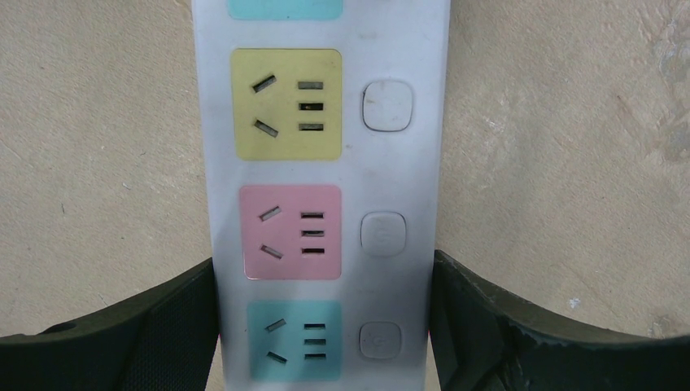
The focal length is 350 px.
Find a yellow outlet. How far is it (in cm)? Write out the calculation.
Location: (286, 79)
Edge pixels: (286, 49), (286, 160)
Apparent size = 160 − 49 = 111 px
Physical size ≈ 3.4 cm
Depth = focal length × physical size ÷ apparent size = 350 × 3.4 ÷ 111 = 10.7 cm
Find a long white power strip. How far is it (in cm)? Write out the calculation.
Location: (322, 69)
Edge pixels: (207, 195), (437, 195)
Apparent size = 437 − 207 = 230 px
Physical size ≈ 7.6 cm
Depth = focal length × physical size ÷ apparent size = 350 × 7.6 ÷ 230 = 11.6 cm
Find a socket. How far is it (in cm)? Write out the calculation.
Location: (288, 213)
Edge pixels: (242, 232), (340, 232)
Apparent size = 340 − 242 = 98 px
Physical size ≈ 3.3 cm
Depth = focal length × physical size ÷ apparent size = 350 × 3.3 ÷ 98 = 11.8 cm
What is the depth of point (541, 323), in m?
0.08
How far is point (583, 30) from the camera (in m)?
0.13
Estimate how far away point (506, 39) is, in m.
0.13
